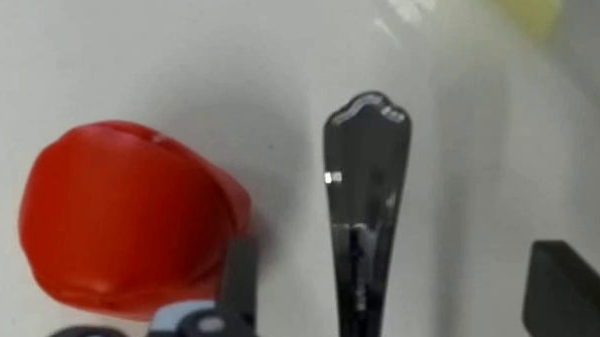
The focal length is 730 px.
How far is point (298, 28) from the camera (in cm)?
22.5
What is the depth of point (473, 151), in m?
0.21
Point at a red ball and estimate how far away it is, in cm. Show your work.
Location: (126, 217)
Edge pixels: (87, 310), (166, 136)
Size in pixels = √((166 − 87)² + (310 − 136)²) = 191 px
Real size ≈ 4.7 cm
Depth = focal length × real size ÷ size in pixels = 730 × 4.7 ÷ 191 = 18.0 cm
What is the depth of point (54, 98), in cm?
23.3
